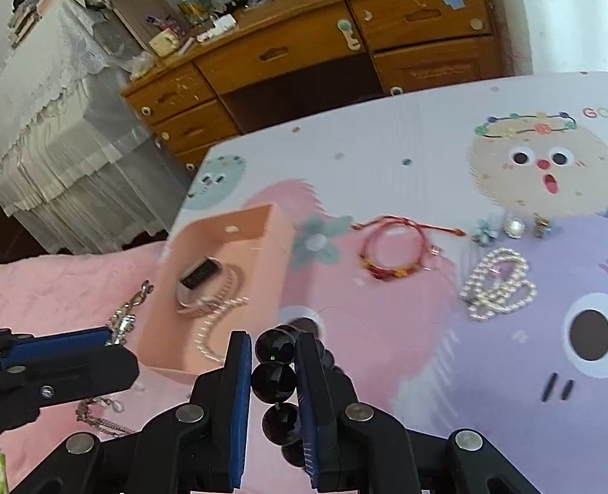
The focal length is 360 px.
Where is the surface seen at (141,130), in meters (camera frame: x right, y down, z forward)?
(-0.646, -0.477, 1.285)

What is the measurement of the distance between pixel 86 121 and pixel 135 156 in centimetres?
25.8

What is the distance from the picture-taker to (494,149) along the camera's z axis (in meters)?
0.341

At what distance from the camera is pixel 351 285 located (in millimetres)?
322

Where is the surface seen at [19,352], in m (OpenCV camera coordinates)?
(-0.125, 0.047, 0.117)

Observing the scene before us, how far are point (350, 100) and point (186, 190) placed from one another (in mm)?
845

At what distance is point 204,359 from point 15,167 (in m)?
1.939

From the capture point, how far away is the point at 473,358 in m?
0.236

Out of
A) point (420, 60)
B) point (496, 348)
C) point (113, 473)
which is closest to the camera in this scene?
point (113, 473)

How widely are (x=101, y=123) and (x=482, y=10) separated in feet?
4.277

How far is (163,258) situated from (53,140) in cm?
125.3

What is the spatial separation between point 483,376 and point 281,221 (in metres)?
0.240

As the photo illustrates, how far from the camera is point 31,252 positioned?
253.8 centimetres

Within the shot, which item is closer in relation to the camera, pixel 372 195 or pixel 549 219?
pixel 549 219

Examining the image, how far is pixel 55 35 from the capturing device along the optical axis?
990 millimetres

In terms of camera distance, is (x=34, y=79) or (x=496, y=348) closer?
(x=496, y=348)

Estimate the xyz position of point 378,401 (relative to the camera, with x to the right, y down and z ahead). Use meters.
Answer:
(0.058, 0.115, 0.248)

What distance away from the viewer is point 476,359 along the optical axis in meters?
0.235

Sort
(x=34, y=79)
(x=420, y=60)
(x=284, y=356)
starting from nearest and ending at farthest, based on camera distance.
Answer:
1. (x=284, y=356)
2. (x=420, y=60)
3. (x=34, y=79)

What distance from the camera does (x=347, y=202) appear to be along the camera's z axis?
0.387 meters

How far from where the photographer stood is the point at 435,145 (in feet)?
1.251

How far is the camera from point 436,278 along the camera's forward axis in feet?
0.949

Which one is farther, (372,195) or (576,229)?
(372,195)
